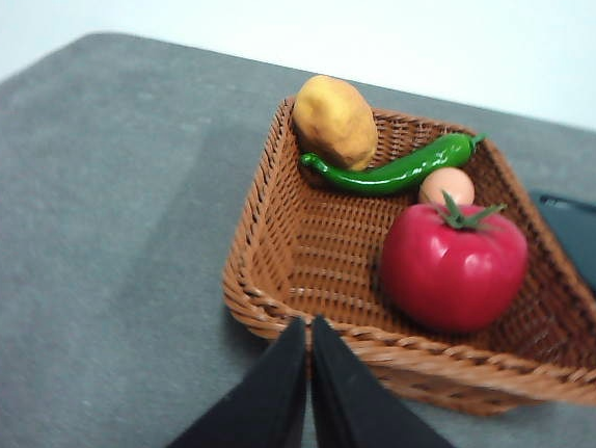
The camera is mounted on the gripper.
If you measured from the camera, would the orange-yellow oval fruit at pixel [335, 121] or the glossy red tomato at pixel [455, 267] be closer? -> glossy red tomato
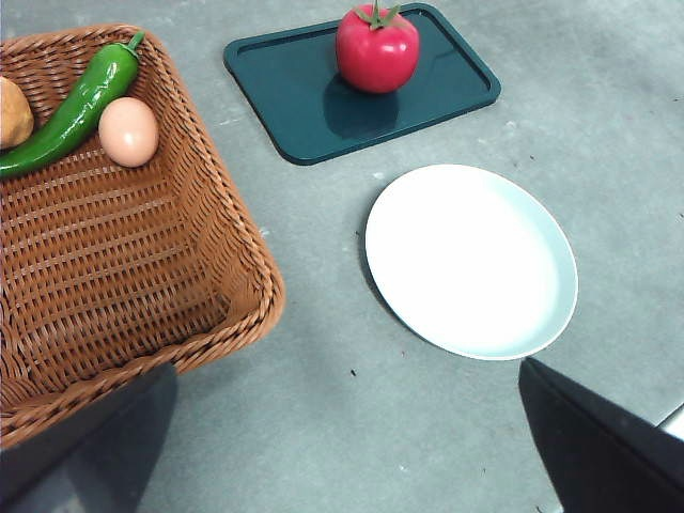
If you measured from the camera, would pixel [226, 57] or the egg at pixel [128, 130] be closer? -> egg at pixel [128, 130]
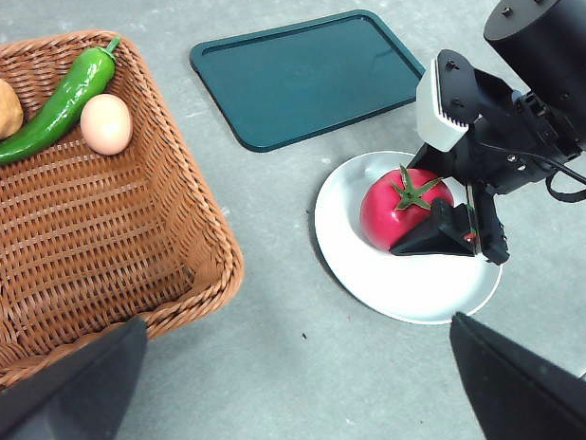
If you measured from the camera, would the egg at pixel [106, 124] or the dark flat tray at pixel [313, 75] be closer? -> egg
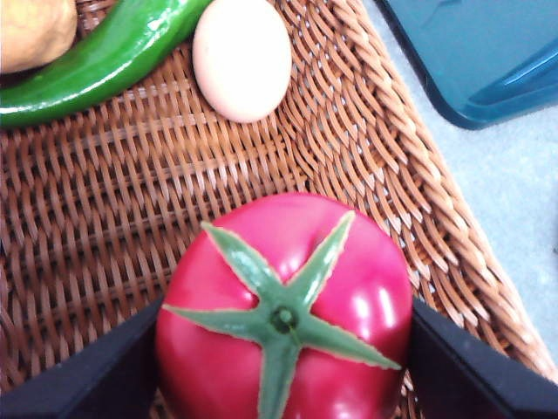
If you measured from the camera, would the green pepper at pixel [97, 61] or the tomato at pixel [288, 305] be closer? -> tomato
